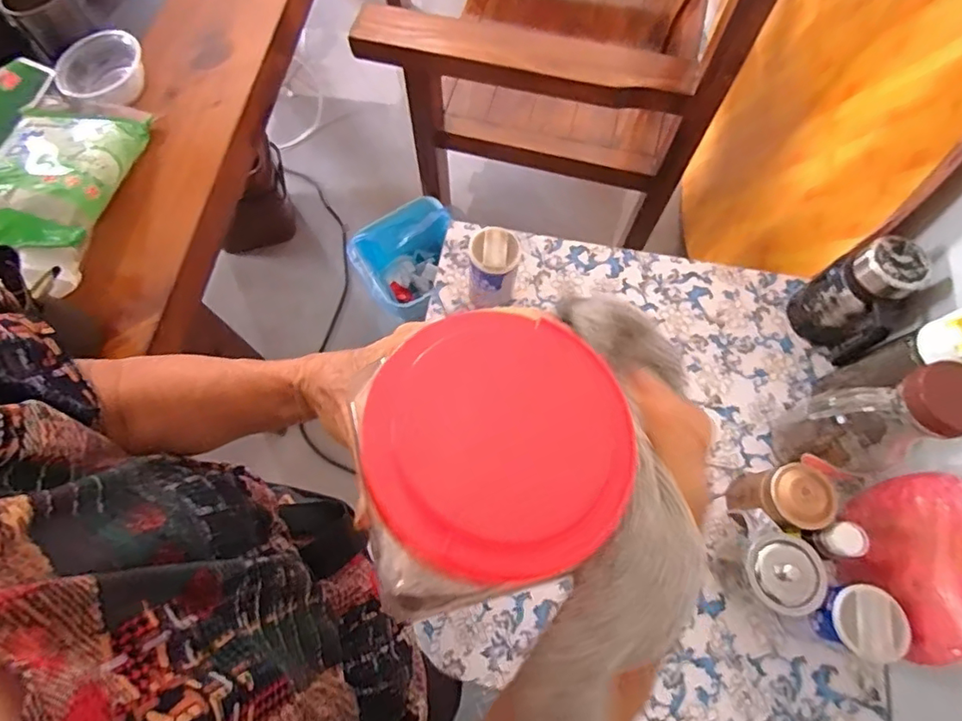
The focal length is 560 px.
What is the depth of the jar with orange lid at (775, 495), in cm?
61.7
